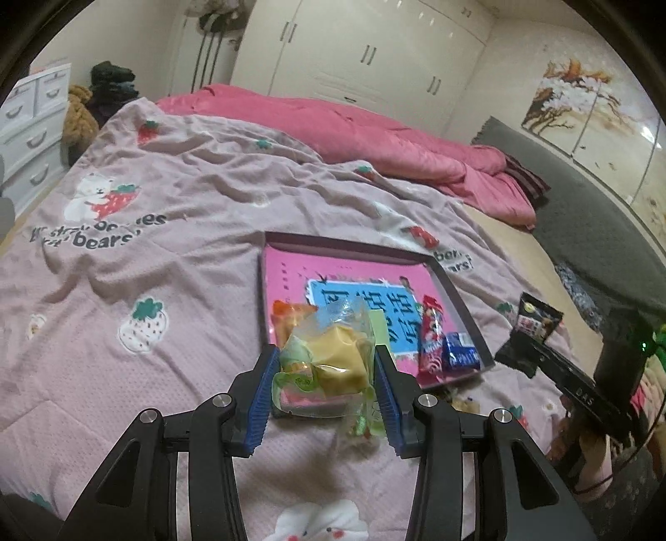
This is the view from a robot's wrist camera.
Query: I'm trying to tell which is farther from the camera, the box seen at column 446, row 290 or the surface at column 199, row 236.
Result: the box seen at column 446, row 290
Query: Does the surface at column 333, row 212 or the yellow cake seen at column 328, row 357 sit farther from the camera?
Result: the surface at column 333, row 212
Query: which one closer to camera, the surface at column 219, row 179 or the surface at column 252, row 138?
Result: the surface at column 219, row 179
Query: distance from camera to the surface at column 127, row 177 (inches)? Round it.
Result: about 13 inches
Query: From this vantage point, how far off is the surface at column 334, row 497 (inches)? Round it.
Result: about 6 inches
Query: Could you estimate how far the surface at column 310, row 387 is from the camera (inches)? Round it.
Result: about 4 inches
